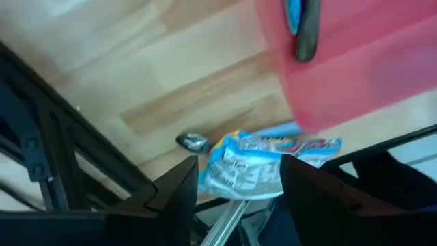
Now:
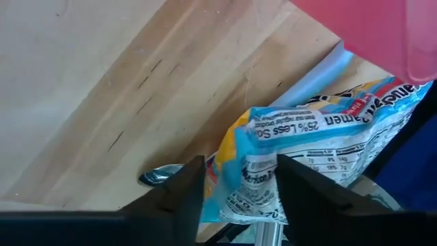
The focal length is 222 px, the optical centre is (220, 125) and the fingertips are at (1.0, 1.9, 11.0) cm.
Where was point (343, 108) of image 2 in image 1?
[288, 146]
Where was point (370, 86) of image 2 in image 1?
[307, 140]
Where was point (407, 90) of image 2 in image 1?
[321, 146]
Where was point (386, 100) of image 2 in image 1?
[310, 145]
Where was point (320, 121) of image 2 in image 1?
[272, 148]
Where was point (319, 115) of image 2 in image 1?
[273, 146]
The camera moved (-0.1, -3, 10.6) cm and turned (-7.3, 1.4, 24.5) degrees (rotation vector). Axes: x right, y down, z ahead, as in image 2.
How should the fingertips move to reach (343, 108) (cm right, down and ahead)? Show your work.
Same point in image 1: (288, 146)
Lens distortion: small
Without the rotation = (288, 146) rotated by (7.3, -1.4, -24.5) degrees = (279, 90)
Parallax in x = 279 - 343 = -64 px
Pixels from centre = 279 - 220 = 59 px
Depth = (focal length * move right - pixels from centre * move ahead) / parallax = (222 * (-0.1) - 59 * 10.6) / (-64) = (-22.2 - 625.4) / (-64) = -647.6 / (-64) = 10.1 cm
Right of the camera = (x - centre x) * depth / focal length = (343 - 220) * 10.1 / 222 = 5.6 cm
Down from the camera = (y - centre y) * depth / focal length = (108 - 125) * 10.1 / 222 = -0.8 cm
From the fingertips = (right, down, depth) - fingertips = (5.6, -0.8, 10.1) - (1.0, 1.9, 11.0) = (4.6, -2.7, -0.9) cm
Between the fingers? no
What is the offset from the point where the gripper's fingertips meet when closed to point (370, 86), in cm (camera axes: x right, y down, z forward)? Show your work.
Same point in image 1: (307, 140)
Lens distortion: small
Without the rotation = (307, 140) rotated by (7.3, -1.4, -24.5) degrees = (294, 76)
Parallax in x = 294 - 370 = -76 px
Pixels from centre = 294 - 220 = 74 px
Depth = (focal length * move right - pixels from centre * move ahead) / parallax = (222 * (-0.1) - 74 * 10.6) / (-76) = (-22.2 - 784.4) / (-76) = -806.6 / (-76) = 10.6 cm
Right of the camera = (x - centre x) * depth / focal length = (370 - 220) * 10.6 / 222 = 7.2 cm
Down from the camera = (y - centre y) * depth / focal length = (86 - 125) * 10.6 / 222 = -1.9 cm
From the fingertips = (right, down, depth) - fingertips = (7.2, -1.9, 10.6) - (1.0, 1.9, 11.0) = (6.2, -3.8, -0.4) cm
Between the fingers? no
